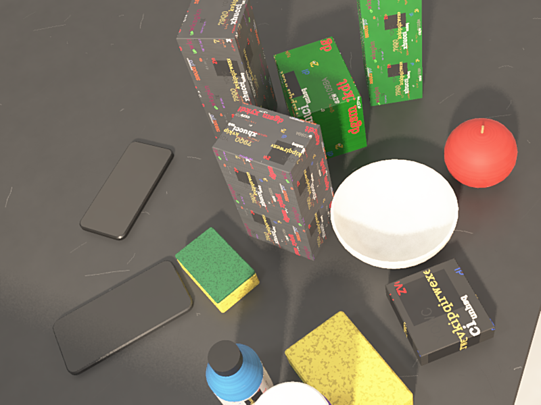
The sponge @ (217, 269) closer than 160 cm to the lens?

Yes.

Find the distance between the box @ (225, 59) and the bowl @ (394, 213).

About 26.6 cm.

How far off is the sponge @ (217, 269) from the spot at (512, 158)?

About 35.2 cm.

How far is the box @ (225, 59) from me, looking through this camera?

About 77.3 cm.

What depth does the camera see the bowl @ (394, 213) at?

About 79.3 cm.

Tell me how far into the scene the spot at (411, 242) sits, measured from the camera.

About 76.7 cm.

